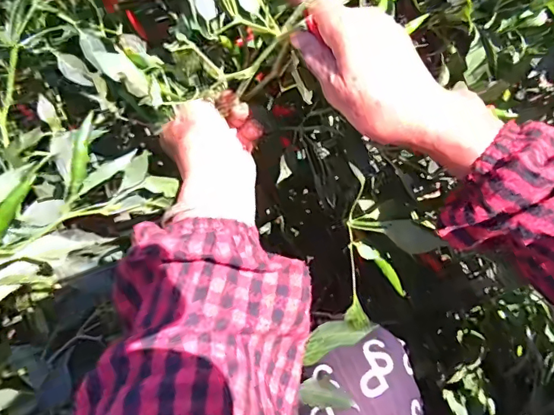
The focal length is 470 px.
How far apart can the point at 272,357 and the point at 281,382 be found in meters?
0.020

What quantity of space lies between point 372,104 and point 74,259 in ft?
0.685

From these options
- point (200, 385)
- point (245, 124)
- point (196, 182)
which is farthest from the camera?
point (245, 124)

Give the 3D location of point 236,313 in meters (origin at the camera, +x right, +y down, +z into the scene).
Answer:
(-0.021, 0.059, 0.283)

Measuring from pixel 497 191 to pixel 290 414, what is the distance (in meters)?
0.194

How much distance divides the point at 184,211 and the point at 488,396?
16.33 inches

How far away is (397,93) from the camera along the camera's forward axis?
0.936 ft

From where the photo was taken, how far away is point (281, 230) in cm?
67.5

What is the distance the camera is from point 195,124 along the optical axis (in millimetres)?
345

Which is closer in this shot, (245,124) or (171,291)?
(171,291)

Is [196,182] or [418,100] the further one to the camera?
[196,182]

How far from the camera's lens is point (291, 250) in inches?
26.76

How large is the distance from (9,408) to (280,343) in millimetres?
184

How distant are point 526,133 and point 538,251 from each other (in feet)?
0.228

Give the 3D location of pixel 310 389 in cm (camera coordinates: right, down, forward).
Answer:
(2.6, 12.5, 34.5)

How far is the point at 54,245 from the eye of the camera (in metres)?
0.324

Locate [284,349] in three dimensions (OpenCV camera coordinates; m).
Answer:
(0.008, 0.093, 0.329)

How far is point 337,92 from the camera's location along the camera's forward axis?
28.8 centimetres

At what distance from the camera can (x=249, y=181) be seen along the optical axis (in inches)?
14.17

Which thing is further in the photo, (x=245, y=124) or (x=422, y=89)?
(x=245, y=124)

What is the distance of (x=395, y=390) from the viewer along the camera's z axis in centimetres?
35.0

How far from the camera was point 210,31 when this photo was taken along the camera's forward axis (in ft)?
1.155

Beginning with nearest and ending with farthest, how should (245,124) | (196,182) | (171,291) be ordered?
(171,291) → (196,182) → (245,124)
